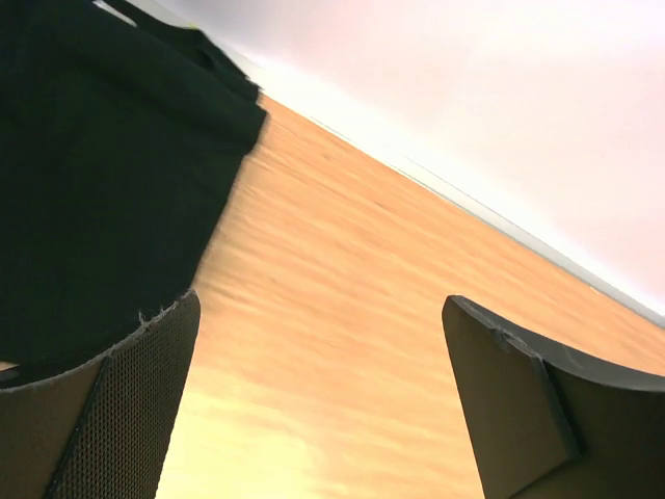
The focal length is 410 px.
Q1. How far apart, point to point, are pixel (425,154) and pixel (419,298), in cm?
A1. 17.5

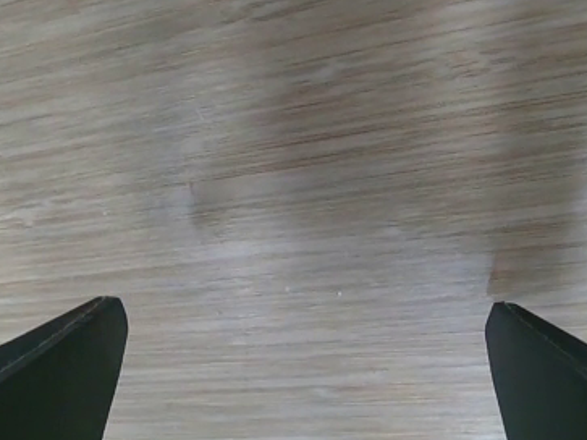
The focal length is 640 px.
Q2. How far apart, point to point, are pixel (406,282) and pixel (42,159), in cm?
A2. 10.1

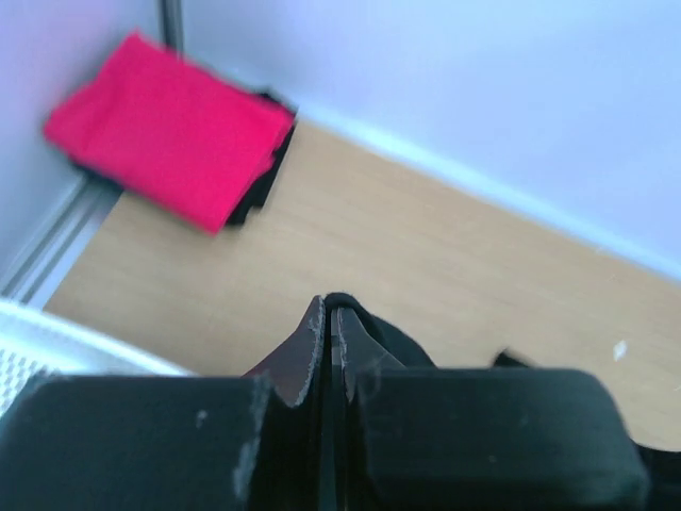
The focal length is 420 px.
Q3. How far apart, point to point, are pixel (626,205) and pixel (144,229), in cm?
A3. 77.0

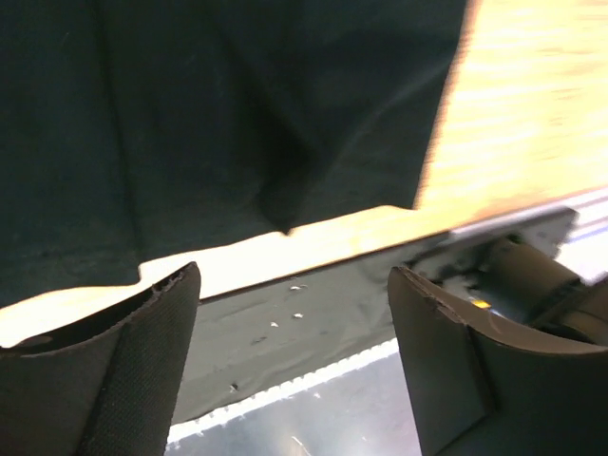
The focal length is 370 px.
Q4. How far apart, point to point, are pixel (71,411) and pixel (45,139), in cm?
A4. 11.3

